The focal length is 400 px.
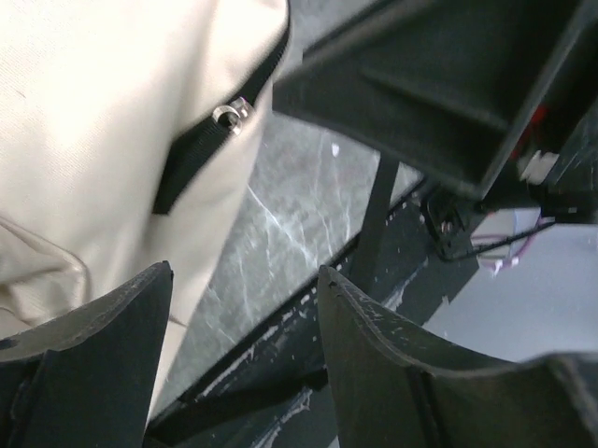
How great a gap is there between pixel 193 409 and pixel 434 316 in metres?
0.260

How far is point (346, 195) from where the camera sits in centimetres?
35.3

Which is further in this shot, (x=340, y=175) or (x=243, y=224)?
(x=340, y=175)

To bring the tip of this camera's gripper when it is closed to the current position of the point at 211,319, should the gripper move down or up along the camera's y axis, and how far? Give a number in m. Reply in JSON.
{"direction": "down", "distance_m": 0.048}

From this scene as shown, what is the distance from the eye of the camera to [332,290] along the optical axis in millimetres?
122

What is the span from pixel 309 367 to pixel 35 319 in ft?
0.769

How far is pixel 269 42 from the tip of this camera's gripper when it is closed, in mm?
90

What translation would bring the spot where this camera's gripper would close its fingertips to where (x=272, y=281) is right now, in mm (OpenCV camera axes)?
(0, 25, 159)

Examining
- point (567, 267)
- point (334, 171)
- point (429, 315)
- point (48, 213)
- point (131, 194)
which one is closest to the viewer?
point (48, 213)

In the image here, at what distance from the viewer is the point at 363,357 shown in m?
0.087

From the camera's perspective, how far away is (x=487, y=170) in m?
0.130

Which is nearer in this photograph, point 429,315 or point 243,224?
point 243,224

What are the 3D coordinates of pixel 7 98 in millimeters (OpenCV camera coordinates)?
(-92, -40, 117)

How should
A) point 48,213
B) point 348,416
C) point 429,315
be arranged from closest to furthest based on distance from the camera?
point 348,416 < point 48,213 < point 429,315

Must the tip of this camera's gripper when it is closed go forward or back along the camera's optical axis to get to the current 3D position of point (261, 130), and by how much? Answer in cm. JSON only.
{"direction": "forward", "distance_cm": 4.1}

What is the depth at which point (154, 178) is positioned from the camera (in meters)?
0.163

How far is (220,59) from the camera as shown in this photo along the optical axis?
6.12 inches

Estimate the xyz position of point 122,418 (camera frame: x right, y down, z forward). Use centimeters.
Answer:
(-4.3, 4.8, 9.4)

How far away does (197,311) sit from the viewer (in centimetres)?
27.0

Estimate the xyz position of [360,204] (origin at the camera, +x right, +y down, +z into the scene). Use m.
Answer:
(0.053, -0.017, 0.363)

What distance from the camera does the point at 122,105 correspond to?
0.463ft

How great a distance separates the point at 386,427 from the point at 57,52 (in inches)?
5.51

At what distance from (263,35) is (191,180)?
0.226ft

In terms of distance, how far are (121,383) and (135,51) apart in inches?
4.37

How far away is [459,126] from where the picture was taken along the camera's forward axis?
0.135m

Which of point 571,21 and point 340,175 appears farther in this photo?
point 340,175

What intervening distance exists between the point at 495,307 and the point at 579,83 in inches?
16.58
